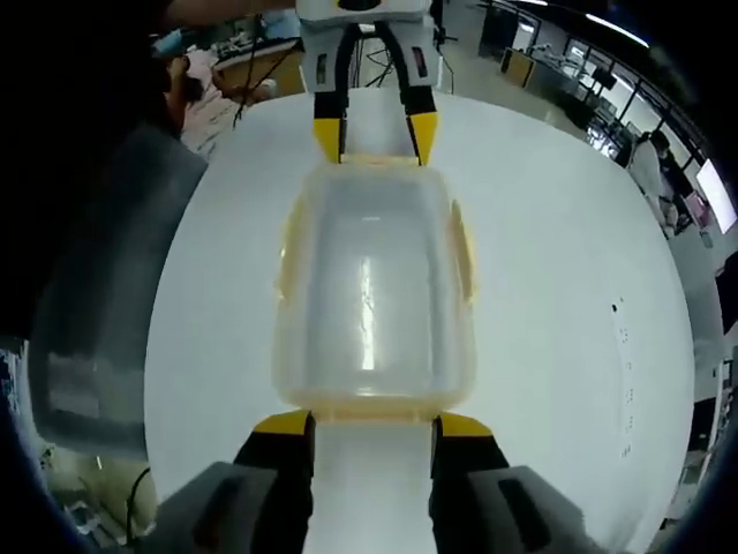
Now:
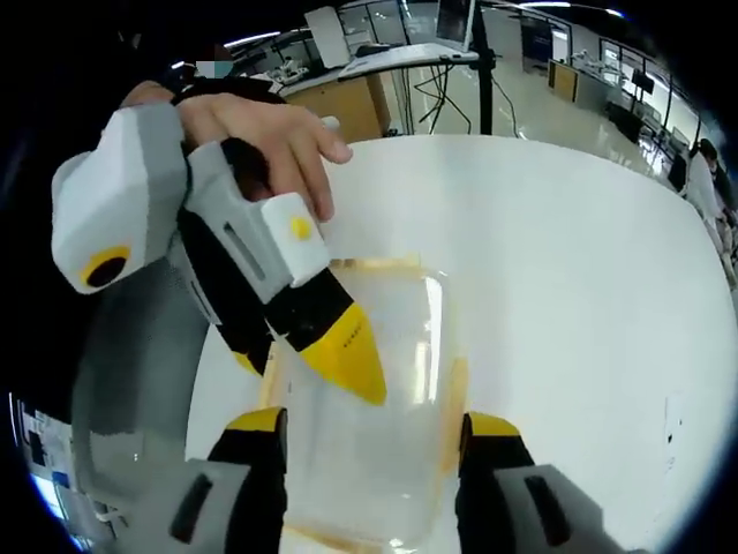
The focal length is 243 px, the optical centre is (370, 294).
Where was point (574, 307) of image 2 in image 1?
[498, 194]
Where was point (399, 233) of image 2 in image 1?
[354, 143]
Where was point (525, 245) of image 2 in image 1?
[454, 154]
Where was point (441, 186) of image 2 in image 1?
[387, 118]
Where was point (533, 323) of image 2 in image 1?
[464, 198]
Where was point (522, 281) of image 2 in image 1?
[453, 173]
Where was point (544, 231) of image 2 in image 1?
[471, 149]
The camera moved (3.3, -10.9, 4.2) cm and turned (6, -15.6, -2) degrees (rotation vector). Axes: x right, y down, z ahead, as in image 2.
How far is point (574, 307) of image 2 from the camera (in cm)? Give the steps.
Same point in image 1: (498, 194)
Lens distortion: too large to triangulate
Depth by eye ≈ 17.6 cm
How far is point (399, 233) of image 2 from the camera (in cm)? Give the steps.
Same point in image 1: (354, 143)
Lens distortion: too large to triangulate
Depth by eye ≈ 26.2 cm
